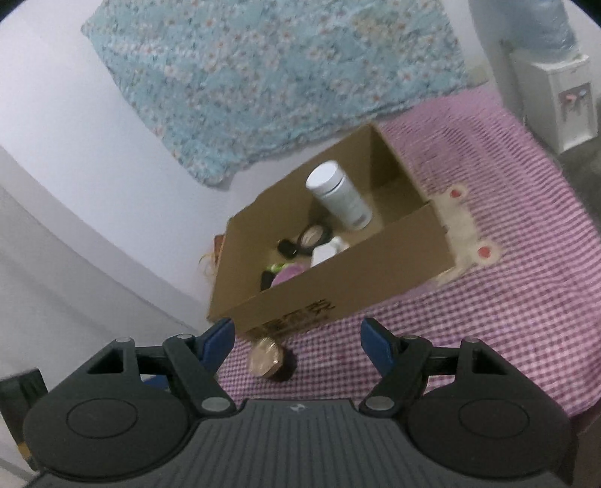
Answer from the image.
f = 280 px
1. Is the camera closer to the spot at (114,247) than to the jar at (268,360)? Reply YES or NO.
NO
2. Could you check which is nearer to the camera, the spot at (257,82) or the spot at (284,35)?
The spot at (284,35)
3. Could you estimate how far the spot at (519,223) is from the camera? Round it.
25 centimetres
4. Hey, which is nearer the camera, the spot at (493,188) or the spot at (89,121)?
The spot at (493,188)
